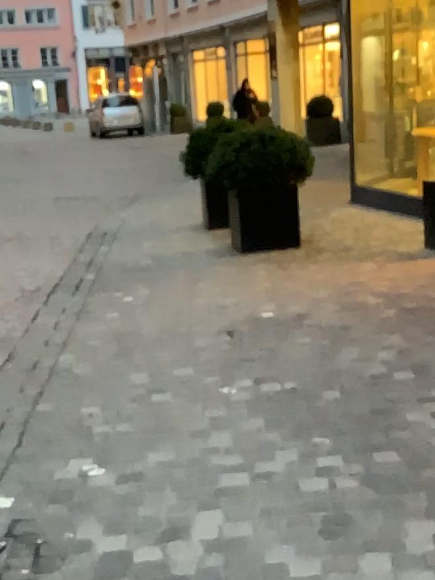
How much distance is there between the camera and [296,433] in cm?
394

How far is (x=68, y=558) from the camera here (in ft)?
9.90

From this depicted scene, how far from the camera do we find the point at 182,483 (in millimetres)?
3516

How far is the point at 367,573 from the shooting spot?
109 inches

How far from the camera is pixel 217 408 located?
14.1ft
